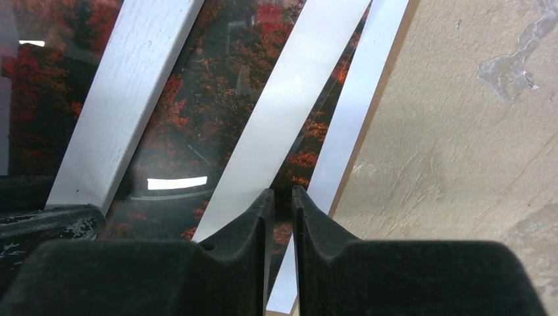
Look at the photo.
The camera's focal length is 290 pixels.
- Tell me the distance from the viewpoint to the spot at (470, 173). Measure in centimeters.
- 15.6 centimeters
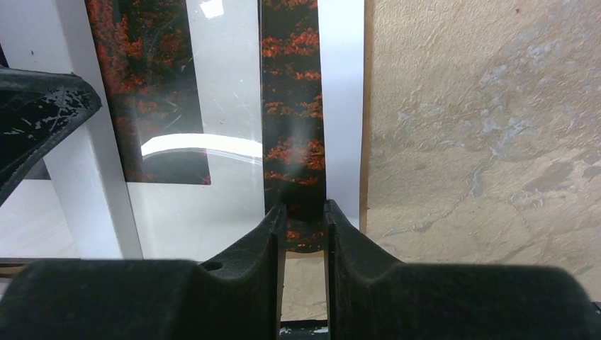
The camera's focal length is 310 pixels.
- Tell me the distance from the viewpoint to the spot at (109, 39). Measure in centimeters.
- 10.8 centimeters
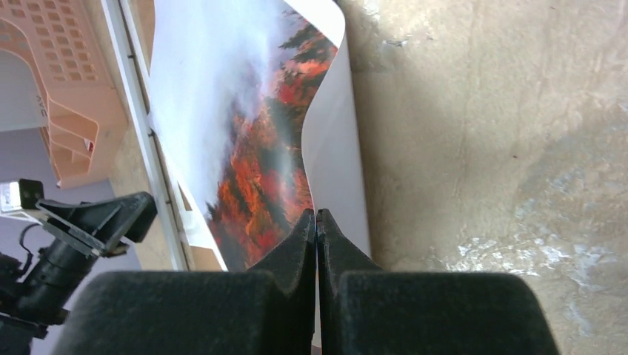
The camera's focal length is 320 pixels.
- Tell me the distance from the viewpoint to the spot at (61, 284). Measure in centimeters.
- 40.6 centimeters
